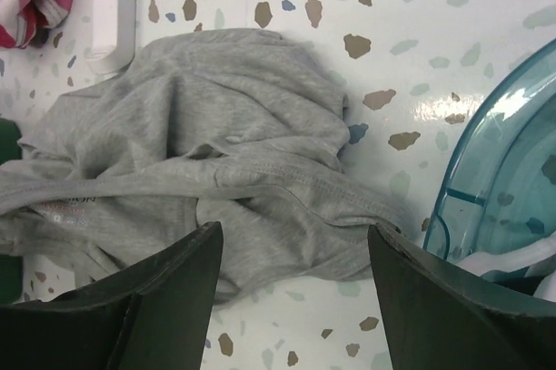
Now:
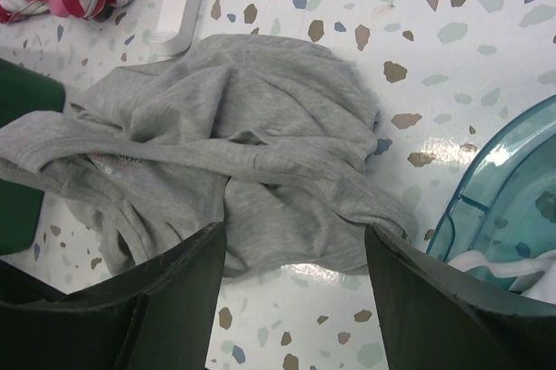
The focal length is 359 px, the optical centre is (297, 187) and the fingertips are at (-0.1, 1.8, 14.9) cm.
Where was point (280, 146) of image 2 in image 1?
[240, 157]
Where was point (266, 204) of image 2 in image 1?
[242, 220]
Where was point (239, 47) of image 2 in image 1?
[181, 50]
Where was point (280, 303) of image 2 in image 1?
[279, 321]
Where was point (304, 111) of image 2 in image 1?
[263, 110]
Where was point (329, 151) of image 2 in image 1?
[295, 153]
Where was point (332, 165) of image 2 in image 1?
[302, 168]
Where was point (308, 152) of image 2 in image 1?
[272, 158]
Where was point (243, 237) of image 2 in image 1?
[226, 256]
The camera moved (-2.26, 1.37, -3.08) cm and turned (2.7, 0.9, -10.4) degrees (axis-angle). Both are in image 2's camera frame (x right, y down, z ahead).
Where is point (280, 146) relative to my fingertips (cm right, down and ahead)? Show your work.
Match in image 1: (240, 157)
Lens distortion: small
With the camera's turn undone = (240, 157) rotated by (-2.7, -0.9, 10.4) degrees = (239, 164)
Parallax in x = 239 - 280 = -41 px
Pixels from centre = 239 - 297 = -58 px
Depth = (focal length × move right - pixels from centre × move ahead) / parallax = (359 × (-2.26) - (-58) × (-3.08)) / (-41) = (-811.34 - 178.64) / (-41) = -989.98 / (-41) = 24.1 cm
Right of the camera = (x - centre x) × depth / focal length = (280 - 297) × 24.1 / 359 = -1.1 cm
Down from the camera = (y - centre y) × depth / focal length = (146 - 187) × 24.1 / 359 = -2.8 cm
From the fingertips = (right, down, depth) - fingertips = (-1.1, -2.8, 24.1) - (-0.1, 1.8, 14.9) = (-1.0, -4.6, 9.2) cm
Is that point where the fingertips would close? no
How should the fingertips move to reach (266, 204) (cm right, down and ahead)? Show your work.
Match in image 1: (242, 220)
Lens distortion: small
With the camera's turn undone = (242, 220) rotated by (-2.7, -0.9, 10.4) degrees = (229, 226)
Parallax in x = 229 - 266 = -37 px
Pixels from centre = 229 - 297 = -68 px
Depth = (focal length × move right - pixels from centre × move ahead) / parallax = (359 × (-2.26) - (-68) × (-3.08)) / (-37) = (-811.34 - 209.44) / (-37) = -1020.78 / (-37) = 27.6 cm
Right of the camera = (x - centre x) × depth / focal length = (266 - 297) × 27.6 / 359 = -2.4 cm
Down from the camera = (y - centre y) × depth / focal length = (204 - 187) × 27.6 / 359 = 1.3 cm
From the fingertips = (right, down, depth) - fingertips = (-2.4, 1.3, 27.6) - (-0.1, 1.8, 14.9) = (-2.3, -0.5, 12.7) cm
Is that point where the fingertips would close? no
